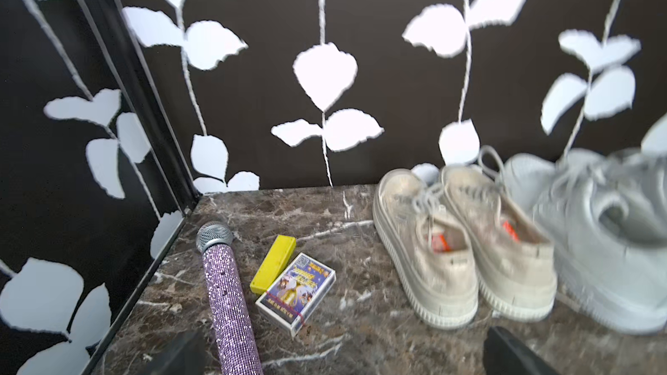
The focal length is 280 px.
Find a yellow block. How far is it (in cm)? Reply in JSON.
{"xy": [283, 247], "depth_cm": 42.2}
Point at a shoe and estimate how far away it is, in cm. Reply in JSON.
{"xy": [423, 237], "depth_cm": 34.0}
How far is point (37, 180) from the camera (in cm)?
32.0
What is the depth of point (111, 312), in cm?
40.6
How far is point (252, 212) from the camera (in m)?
0.512
